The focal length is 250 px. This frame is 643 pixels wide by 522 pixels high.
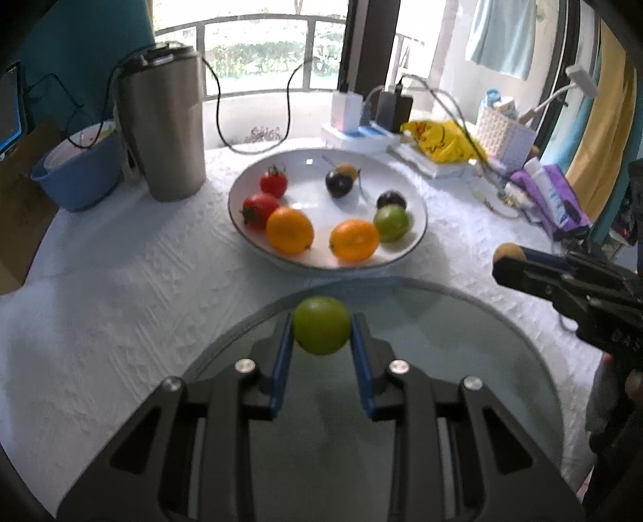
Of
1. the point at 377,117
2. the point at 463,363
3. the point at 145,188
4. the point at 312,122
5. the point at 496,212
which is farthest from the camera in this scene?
the point at 312,122

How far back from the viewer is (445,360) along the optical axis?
14.4 cm

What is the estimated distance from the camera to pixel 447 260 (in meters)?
0.209

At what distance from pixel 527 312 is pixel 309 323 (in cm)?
22.1

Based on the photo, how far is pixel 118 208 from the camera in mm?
215

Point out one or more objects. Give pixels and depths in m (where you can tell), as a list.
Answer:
- steel tumbler (165, 125): 0.166 m
- white bowl (418, 201): 0.217 m
- yellow bag (442, 137): 0.282 m
- white tablecloth (121, 289): 0.153 m
- blue tub (76, 177)
- white basket (506, 137): 0.292 m

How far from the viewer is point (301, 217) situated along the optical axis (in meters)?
0.178

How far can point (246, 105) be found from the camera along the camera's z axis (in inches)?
55.94

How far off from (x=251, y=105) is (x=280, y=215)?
1.693m

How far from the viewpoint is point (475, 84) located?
1.317m

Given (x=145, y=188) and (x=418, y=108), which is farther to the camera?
(x=418, y=108)

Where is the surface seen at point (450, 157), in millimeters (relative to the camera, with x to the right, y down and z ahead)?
(186, -144, 291)

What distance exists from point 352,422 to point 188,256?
174mm

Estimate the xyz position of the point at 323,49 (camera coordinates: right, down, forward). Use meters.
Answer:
(0.030, -1.545, 1.317)

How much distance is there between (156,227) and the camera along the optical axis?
0.663 feet

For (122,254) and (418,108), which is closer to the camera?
(122,254)

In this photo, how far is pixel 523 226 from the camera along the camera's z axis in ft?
0.854

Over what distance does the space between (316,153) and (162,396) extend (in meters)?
0.267
